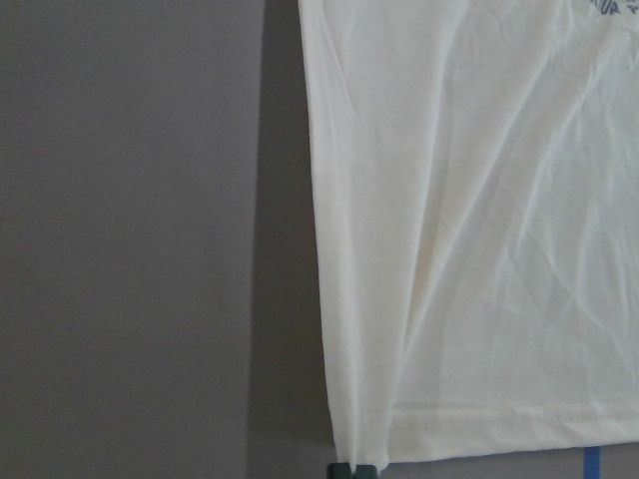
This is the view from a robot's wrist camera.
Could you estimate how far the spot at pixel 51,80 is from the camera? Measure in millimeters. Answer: 177 millimeters
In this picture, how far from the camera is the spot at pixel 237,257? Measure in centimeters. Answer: 19.2 centimeters
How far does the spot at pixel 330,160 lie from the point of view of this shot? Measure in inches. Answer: 7.9 inches
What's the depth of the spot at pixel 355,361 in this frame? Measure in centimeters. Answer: 17.2 centimeters
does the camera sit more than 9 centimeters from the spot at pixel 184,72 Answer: Yes
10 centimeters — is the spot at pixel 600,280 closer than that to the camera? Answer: No
